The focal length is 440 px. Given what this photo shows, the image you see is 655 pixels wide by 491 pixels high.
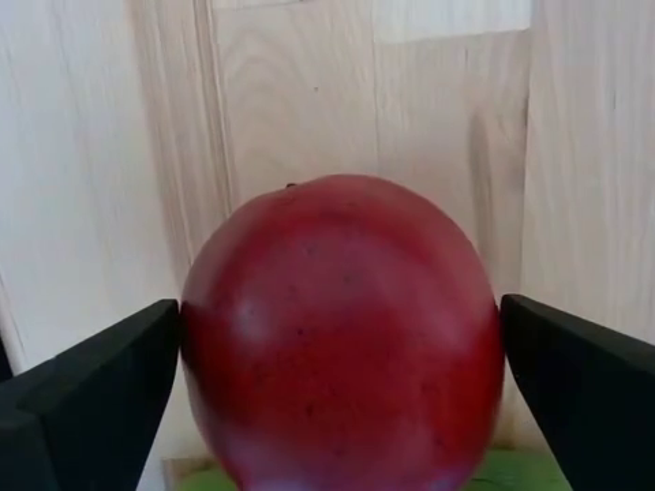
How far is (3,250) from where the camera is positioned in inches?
5.39

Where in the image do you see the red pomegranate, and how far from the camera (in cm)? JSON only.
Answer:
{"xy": [341, 334], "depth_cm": 8.0}

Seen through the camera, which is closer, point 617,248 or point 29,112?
point 29,112

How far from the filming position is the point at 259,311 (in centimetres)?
8.1

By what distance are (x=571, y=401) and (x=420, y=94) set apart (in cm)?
8.9

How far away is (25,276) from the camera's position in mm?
140

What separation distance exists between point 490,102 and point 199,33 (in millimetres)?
87

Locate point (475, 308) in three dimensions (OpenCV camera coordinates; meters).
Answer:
(0.028, 0.012, 0.087)

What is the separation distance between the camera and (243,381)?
0.08m

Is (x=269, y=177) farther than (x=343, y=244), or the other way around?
(x=269, y=177)

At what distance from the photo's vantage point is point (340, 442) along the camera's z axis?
80 mm

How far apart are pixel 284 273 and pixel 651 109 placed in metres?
0.13

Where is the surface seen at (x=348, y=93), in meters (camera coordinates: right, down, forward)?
(0.006, -0.045, 0.130)

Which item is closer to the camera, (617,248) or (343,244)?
(343,244)

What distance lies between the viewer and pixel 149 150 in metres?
0.13

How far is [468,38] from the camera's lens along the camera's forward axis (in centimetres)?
12.8

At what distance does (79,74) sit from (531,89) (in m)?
0.13

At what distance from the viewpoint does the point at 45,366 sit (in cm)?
6.6
